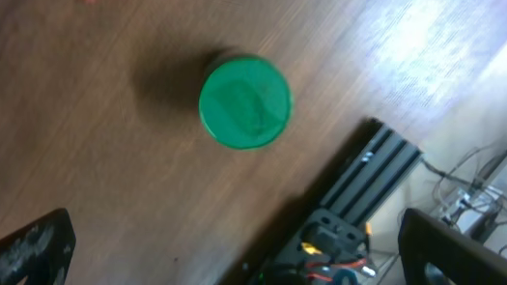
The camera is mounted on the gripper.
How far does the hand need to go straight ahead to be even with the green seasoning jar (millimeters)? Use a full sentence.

The forward offset of the green seasoning jar from the gripper's fingertips along the approach axis is 128 mm.

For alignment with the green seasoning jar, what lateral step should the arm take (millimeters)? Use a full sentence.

The sideways correction needed to align the end effector with the green seasoning jar is 3 mm to the right.

